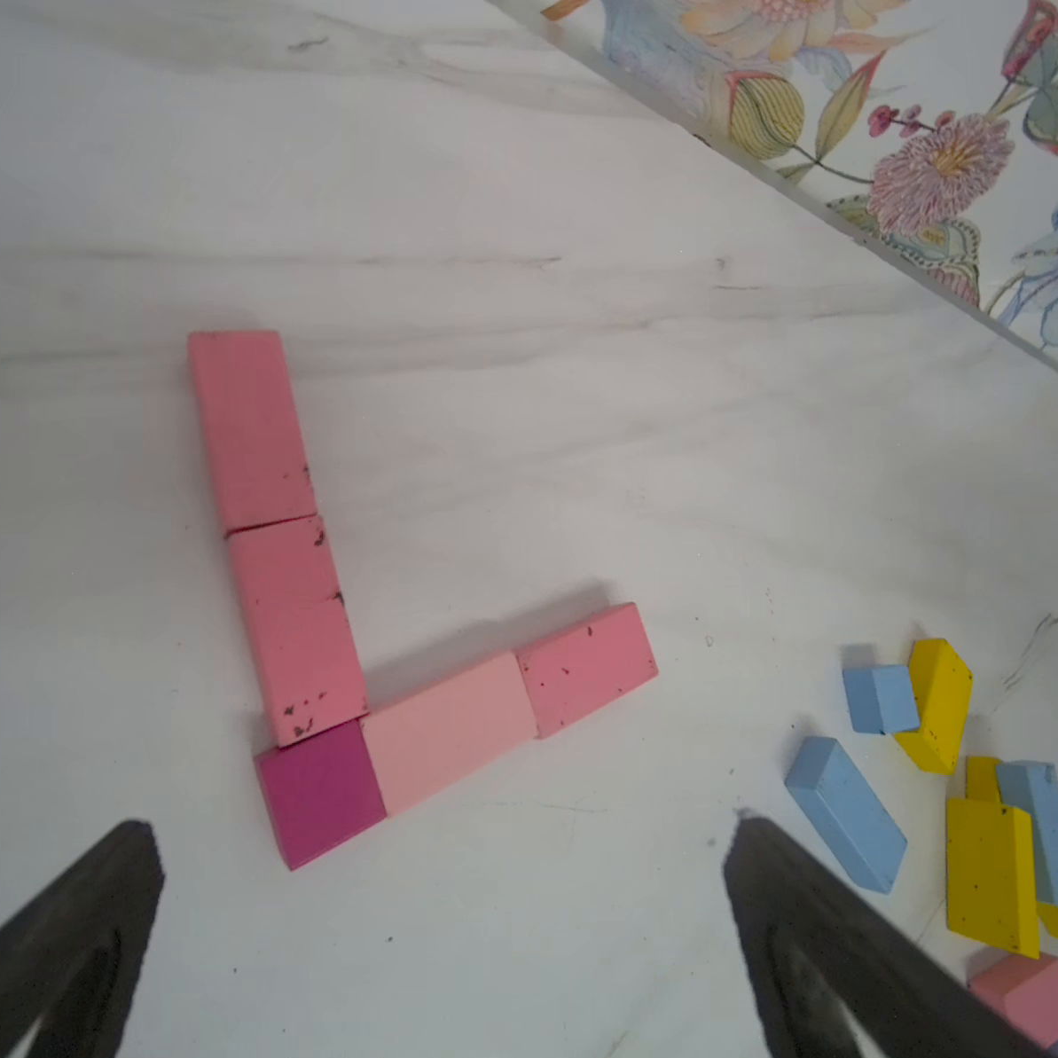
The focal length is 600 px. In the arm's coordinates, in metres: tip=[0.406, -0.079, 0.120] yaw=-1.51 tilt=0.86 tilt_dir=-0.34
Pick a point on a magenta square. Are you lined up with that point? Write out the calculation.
Magenta square: at (323, 791)
Going straight down, the gripper lands at: (323, 796)
Offset right in the image ≈ 0.000 m
Offset up in the image ≈ 0.001 m
Image right, in the arm's axes = (cos(yaw), sin(yaw)) = (cos(-1.51), sin(-1.51)) = (0.061, -0.998)
Image up, in the arm's axes = (-sin(yaw), cos(yaw)) = (0.998, 0.061)
Move = offset right * image right + offset up * image up = 0.000 * (0.061, -0.998) + 0.001 * (0.998, 0.061) = (0.001, 0.000) m
New position = tip + move = (0.406, -0.079) + (0.001, 0.000) = (0.407, -0.079) m
Distance to move = sqrt(0.001^2 + 0.000^2) = 0.001 m
Lined up (within 0.02 m)? 0.001 < 0.02, so yes
